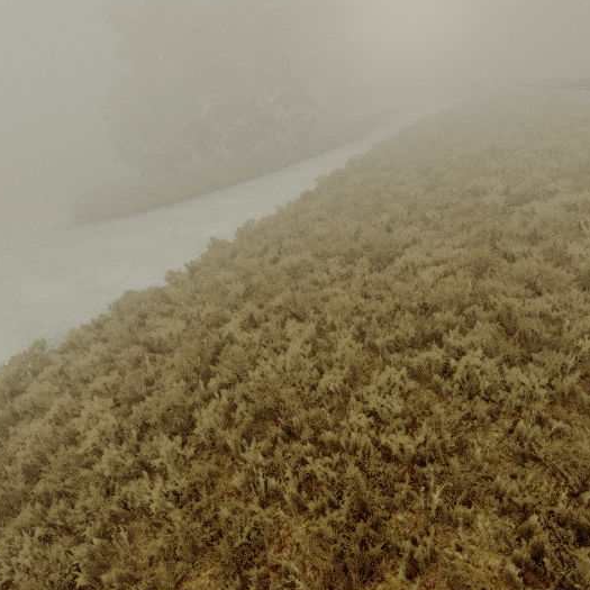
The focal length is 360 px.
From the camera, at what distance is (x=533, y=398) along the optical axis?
13.8 feet

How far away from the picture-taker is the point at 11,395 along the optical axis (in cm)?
793

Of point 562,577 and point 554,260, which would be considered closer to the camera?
point 562,577

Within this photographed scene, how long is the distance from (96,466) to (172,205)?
2462 centimetres

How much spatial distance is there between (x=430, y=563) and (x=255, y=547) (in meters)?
1.73

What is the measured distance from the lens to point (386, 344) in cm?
606

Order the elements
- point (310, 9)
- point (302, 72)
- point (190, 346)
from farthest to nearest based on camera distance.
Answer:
point (310, 9) → point (302, 72) → point (190, 346)

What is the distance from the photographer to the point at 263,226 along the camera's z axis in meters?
14.1

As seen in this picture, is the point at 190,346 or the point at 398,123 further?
the point at 398,123

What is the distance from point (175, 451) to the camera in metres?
5.32

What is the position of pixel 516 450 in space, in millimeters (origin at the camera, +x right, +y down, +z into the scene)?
(2438, 1703, 3866)

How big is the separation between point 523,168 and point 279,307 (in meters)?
9.81

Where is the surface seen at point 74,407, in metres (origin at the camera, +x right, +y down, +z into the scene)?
(-3.92, 2.01, 6.60)

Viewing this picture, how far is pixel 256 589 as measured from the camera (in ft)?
11.5

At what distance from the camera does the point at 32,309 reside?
14284 millimetres

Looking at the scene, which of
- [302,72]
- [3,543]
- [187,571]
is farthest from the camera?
[302,72]

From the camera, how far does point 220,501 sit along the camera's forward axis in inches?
174

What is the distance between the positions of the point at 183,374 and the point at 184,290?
3.50 m

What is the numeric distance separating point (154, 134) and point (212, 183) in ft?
42.9

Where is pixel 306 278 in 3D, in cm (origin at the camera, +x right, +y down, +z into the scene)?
(30, -44, 919)

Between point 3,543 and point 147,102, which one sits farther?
point 147,102

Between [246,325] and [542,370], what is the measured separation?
5.33 m
